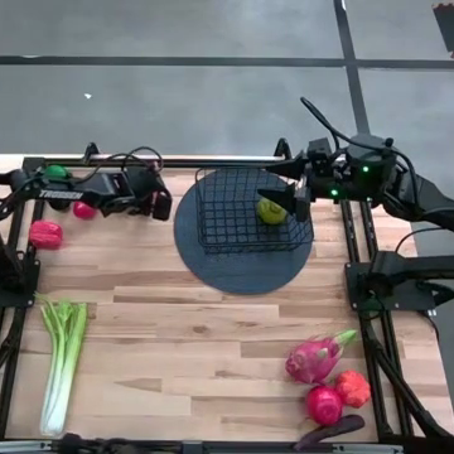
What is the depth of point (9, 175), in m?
0.726
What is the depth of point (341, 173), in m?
0.718
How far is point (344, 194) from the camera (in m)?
0.719
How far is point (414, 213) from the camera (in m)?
0.682
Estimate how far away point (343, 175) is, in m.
0.715
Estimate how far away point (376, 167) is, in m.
0.639
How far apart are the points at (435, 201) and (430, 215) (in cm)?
2.5
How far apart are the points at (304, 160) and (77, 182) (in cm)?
45.3
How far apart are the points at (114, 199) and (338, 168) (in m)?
0.448
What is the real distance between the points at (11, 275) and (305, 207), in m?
0.659
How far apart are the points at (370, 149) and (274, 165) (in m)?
0.200
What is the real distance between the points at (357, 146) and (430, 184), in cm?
15.1
